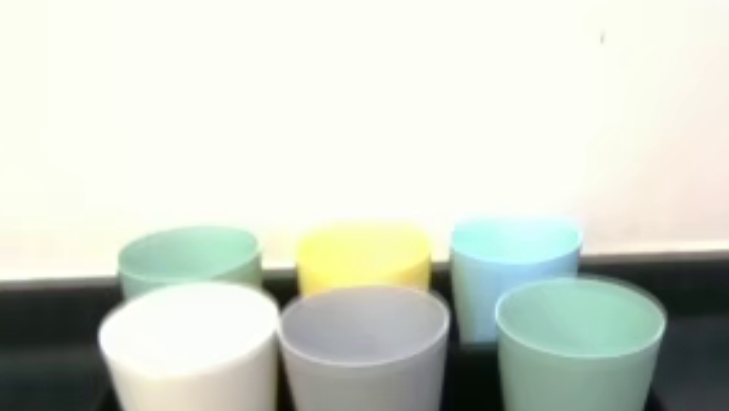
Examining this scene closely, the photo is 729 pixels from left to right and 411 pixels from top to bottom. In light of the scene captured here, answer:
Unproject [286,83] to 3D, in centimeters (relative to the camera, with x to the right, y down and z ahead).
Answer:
(-4.3, -7.0, 50.1)

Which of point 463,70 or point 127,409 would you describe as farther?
point 463,70

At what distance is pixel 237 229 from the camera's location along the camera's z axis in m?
0.49

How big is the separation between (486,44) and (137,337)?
0.811ft

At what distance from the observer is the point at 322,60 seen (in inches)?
19.45

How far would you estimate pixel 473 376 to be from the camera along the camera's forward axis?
428 mm

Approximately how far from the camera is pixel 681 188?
1.664 feet

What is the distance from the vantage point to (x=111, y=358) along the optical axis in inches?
14.28

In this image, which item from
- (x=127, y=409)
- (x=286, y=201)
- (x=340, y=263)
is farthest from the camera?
(x=286, y=201)

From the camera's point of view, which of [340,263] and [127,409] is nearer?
[127,409]

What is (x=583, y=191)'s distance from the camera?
51.2 centimetres

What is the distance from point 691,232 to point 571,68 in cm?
14.0

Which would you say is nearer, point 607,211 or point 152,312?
point 152,312

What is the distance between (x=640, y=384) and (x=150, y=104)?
32.3 cm

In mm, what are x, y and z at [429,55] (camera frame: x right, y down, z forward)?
(40, -86, 486)

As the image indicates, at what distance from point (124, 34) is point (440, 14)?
179mm

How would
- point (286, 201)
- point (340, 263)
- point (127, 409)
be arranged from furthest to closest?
point (286, 201)
point (340, 263)
point (127, 409)

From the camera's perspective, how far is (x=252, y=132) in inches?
20.20

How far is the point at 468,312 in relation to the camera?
18.08 inches

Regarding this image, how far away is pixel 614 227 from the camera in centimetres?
52.1

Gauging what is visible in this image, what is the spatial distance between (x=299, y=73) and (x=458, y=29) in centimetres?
9.5

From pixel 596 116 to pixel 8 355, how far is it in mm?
403

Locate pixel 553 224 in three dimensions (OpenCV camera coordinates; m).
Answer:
(0.116, 0.012, 0.499)
